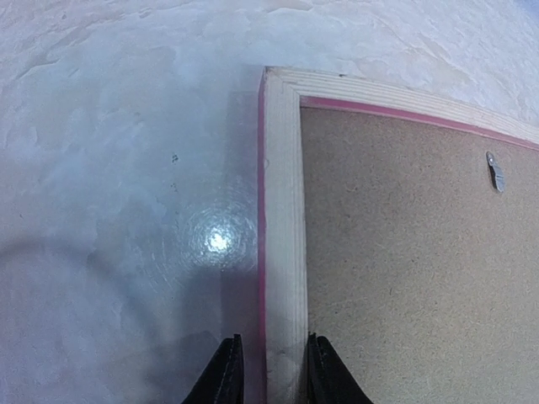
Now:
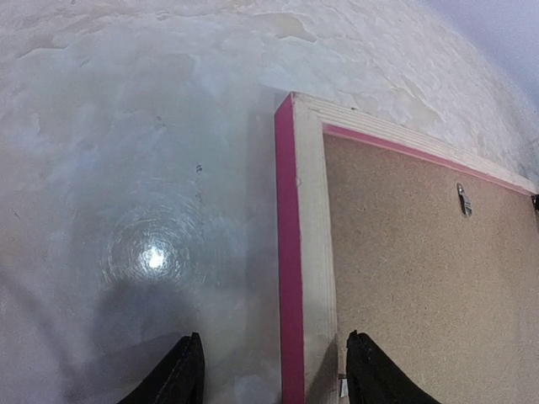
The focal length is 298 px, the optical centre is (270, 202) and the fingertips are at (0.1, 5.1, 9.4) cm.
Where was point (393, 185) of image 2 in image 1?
[397, 159]
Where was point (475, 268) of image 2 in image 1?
[508, 254]
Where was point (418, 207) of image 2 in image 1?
[430, 183]
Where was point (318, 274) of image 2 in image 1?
[285, 264]
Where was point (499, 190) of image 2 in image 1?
out of view
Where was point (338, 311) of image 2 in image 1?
[316, 306]
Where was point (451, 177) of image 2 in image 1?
[479, 145]
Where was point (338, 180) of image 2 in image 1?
[322, 158]
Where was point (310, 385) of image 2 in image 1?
[274, 388]
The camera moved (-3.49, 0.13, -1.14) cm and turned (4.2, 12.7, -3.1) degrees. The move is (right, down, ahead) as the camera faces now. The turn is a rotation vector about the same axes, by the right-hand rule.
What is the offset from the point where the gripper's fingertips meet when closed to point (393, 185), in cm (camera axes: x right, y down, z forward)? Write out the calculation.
In image 1: (397, 159)
Lens distortion: small
Without the rotation = (397, 159) rotated by (-4.2, -12.7, 3.1) degrees = (325, 188)
Shift in x = 325 - 393 = -68 px
Pixels from centre = 325 - 270 = 55 px
Depth = (focal length * move right - pixels from centre * move ahead) / shift = (298 * (-3.49) - 55 * (-1.14)) / (-68) = (-1040.02 - (-62.7)) / (-68) = -977.32 / (-68) = 14.4 cm
Right of the camera ~ 6.3 cm
Down from the camera ~ -0.9 cm
From the fingertips = (right, down, depth) - fingertips = (6.3, -0.9, 14.4) - (0.1, 5.1, 9.4) = (6.2, -6.0, 5.0) cm
Would the fingertips close on that exact spot? no
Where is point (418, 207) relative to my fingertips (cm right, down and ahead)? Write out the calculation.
In image 1: (430, 183)
Lens distortion: large, but it mostly cancels out here
Without the rotation = (430, 183) rotated by (-4.2, -12.7, 3.1) degrees = (353, 212)
Shift in x = 353 - 418 = -65 px
Pixels from centre = 353 - 270 = 83 px
Depth = (focal length * move right - pixels from centre * move ahead) / shift = (298 * (-3.49) - 83 * (-1.14)) / (-65) = (-1040.02 - (-94.62)) / (-65) = -945.4 / (-65) = 14.5 cm
Right of the camera ~ 7.9 cm
Down from the camera ~ 0.3 cm
From the fingertips = (right, down, depth) - fingertips = (7.9, 0.3, 14.5) - (0.1, 5.1, 9.4) = (7.8, -4.8, 5.1) cm
Would the fingertips close on that exact spot? no
